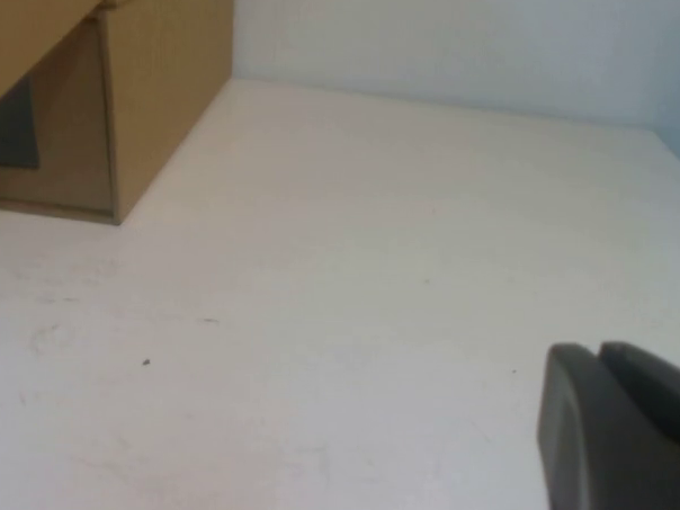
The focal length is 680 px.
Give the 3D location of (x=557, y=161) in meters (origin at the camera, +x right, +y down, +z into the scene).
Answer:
(0.206, -0.088, 0.649)

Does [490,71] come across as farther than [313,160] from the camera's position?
Yes

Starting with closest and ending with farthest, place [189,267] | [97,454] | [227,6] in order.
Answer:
[97,454], [189,267], [227,6]

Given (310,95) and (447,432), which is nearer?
(447,432)

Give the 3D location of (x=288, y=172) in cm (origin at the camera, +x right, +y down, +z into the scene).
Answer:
(-4.3, -6.9, 56.6)

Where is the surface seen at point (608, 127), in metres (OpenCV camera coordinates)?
(0.292, -0.139, 0.751)

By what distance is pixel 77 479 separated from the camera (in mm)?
282

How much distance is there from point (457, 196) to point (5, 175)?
1.104 feet

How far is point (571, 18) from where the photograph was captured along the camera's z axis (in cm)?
70.1

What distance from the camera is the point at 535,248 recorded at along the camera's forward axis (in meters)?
0.498

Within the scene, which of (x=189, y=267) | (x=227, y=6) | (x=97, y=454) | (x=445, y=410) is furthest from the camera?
(x=227, y=6)

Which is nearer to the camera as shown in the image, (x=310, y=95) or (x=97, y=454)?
(x=97, y=454)

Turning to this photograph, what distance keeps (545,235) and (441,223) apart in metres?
0.079

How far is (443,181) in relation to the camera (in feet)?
1.911

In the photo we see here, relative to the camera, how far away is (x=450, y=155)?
0.635 meters

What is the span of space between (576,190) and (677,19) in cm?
24.4

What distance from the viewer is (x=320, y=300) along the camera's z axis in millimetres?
412

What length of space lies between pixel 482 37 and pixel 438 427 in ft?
1.665

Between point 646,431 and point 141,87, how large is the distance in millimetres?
441

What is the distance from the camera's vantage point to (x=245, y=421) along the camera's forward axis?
32.0cm

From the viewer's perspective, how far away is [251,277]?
426mm

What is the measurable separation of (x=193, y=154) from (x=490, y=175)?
259mm

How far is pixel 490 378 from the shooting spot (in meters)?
0.366
